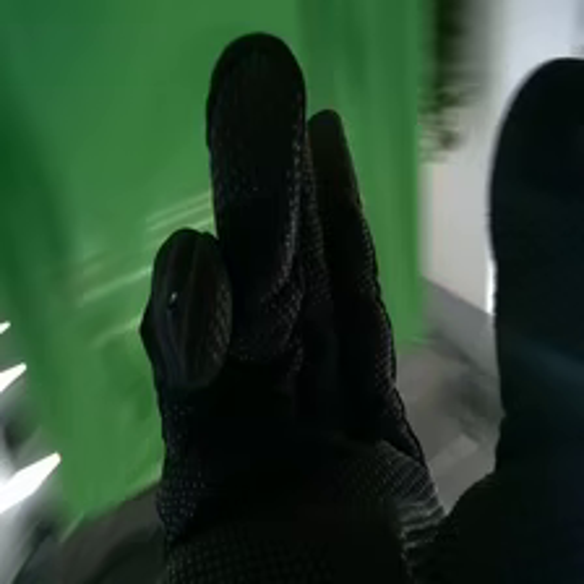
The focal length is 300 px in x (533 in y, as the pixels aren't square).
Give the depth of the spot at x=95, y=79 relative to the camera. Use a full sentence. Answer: The spot at x=95, y=79 sits 1.09 m from the camera.
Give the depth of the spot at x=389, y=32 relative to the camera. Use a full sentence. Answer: The spot at x=389, y=32 sits 1.29 m from the camera.
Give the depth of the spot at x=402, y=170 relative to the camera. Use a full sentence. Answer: The spot at x=402, y=170 sits 1.37 m from the camera.
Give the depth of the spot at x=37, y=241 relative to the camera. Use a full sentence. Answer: The spot at x=37, y=241 sits 1.13 m from the camera.
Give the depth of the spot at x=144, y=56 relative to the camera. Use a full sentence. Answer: The spot at x=144, y=56 sits 1.10 m from the camera.
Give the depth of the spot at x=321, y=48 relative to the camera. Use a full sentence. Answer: The spot at x=321, y=48 sits 1.27 m from the camera.
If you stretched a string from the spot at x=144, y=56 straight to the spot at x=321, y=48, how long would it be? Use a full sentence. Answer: The estimated distance from the spot at x=321, y=48 to the spot at x=144, y=56 is 0.71 m.
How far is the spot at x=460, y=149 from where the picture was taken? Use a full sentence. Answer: The spot at x=460, y=149 has a depth from the camera of 2.99 m.
